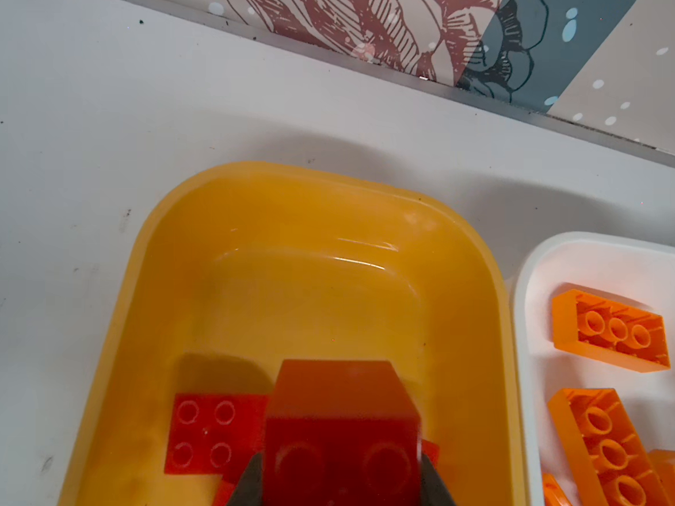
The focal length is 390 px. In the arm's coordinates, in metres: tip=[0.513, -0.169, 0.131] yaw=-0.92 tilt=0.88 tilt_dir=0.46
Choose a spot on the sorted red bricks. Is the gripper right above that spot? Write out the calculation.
Sorted red bricks: pixel (206, 441)
Spot straight below the gripper: (334, 472)
Error right in the picture ≈ -0.038 m
Error up in the picture ≈ 0.003 m
Picture right, in the arm's axes = (cos(yaw), sin(yaw)) = (cos(-0.92), sin(-0.92)) = (0.606, -0.796)
Picture up, in the arm's axes = (-sin(yaw), cos(yaw)) = (0.796, 0.606)
Move = error right · picture right + error up · picture up = -0.038 · (0.606, -0.796) + 0.003 · (0.796, 0.606) = (-0.021, 0.032) m
New position = tip + move = (0.513, -0.169) + (-0.021, 0.032) = (0.492, -0.137) m
Distance to move = √((-0.021)² + 0.032²) = 0.038 m
Lined up (within 0.02 m)? 0.038 ≥ 0.02, so no
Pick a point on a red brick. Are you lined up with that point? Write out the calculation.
Red brick: pixel (340, 395)
Spot straight below the gripper: (334, 472)
Error right in the picture ≈ -0.002 m
Error up in the picture ≈ 0.015 m
Picture right, in the arm's axes = (cos(yaw), sin(yaw)) = (cos(-0.92), sin(-0.92)) = (0.606, -0.796)
Picture up, in the arm's axes = (-sin(yaw), cos(yaw)) = (0.796, 0.606)
Move = error right · picture right + error up · picture up = -0.002 · (0.606, -0.796) + 0.015 · (0.796, 0.606) = (0.011, 0.011) m
New position = tip + move = (0.513, -0.169) + (0.011, 0.011) = (0.524, -0.158) m
Distance to move = √(0.011² + 0.011²) = 0.016 m
Lined up (within 0.02 m)? 0.016 < 0.02, so yes
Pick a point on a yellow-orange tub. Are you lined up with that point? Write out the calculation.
Yellow-orange tub: pixel (325, 187)
Spot straight below the gripper: (334, 472)
Error right in the picture ≈ 0.008 m (measured in the arm's xy plane; from this camera angle, the point appears left of the landing spot)
Error up in the picture ≈ 0.107 m
Picture right, in the arm's axes = (cos(yaw), sin(yaw)) = (cos(-0.92), sin(-0.92)) = (0.606, -0.796)
Picture up, in the arm's axes = (-sin(yaw), cos(yaw)) = (0.796, 0.606)
Move = error right · picture right + error up · picture up = 0.008 · (0.606, -0.796) + 0.107 · (0.796, 0.606) = (0.090, 0.058) m
New position = tip + move = (0.513, -0.169) + (0.090, 0.058) = (0.603, -0.111) m
Distance to move = √(0.090² + 0.058²) = 0.107 m
Lined up (within 0.02 m)? 0.107 ≥ 0.02, so no
